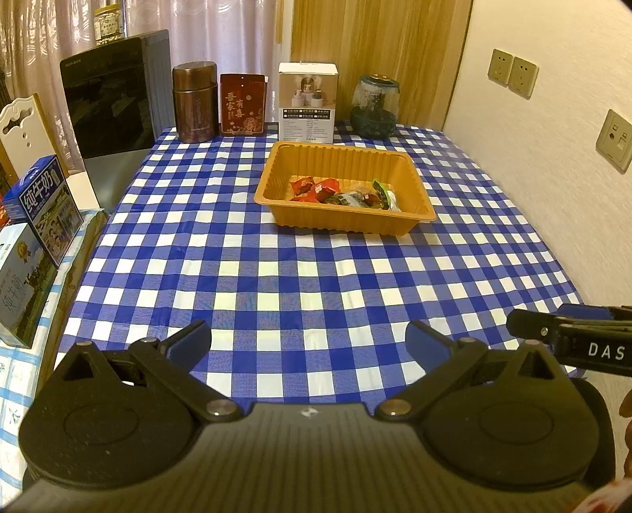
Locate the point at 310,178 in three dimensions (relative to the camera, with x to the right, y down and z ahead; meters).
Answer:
(-0.011, -0.146, 0.544)

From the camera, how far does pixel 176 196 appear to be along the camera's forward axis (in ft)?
1.652

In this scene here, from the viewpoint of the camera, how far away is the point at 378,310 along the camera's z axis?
377mm

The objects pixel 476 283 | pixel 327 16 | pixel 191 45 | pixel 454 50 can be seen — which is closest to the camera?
pixel 476 283

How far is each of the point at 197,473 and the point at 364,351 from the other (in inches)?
12.41

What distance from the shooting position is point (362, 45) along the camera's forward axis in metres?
0.639

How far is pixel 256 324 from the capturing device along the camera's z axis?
0.348 metres

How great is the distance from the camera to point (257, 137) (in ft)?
2.277

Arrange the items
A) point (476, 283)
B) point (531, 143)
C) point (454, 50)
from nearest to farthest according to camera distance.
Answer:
point (476, 283), point (531, 143), point (454, 50)

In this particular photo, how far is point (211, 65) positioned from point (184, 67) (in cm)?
6.4

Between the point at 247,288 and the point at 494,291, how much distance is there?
1.236 ft

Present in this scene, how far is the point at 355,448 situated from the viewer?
0.049m

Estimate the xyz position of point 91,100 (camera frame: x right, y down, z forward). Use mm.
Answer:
(-703, -487, 635)

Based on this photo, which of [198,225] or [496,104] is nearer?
[198,225]

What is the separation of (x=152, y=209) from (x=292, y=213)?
0.847 feet

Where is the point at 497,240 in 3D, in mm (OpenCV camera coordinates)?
(353, -30, 502)

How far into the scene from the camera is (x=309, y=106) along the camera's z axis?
62.4cm

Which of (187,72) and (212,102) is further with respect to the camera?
(212,102)

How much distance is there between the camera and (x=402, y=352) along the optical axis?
33.6cm

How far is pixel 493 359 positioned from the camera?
0.258 feet

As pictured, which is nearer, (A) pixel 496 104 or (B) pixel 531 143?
(B) pixel 531 143

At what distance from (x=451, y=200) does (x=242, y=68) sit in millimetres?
1318

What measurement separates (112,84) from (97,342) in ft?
2.585
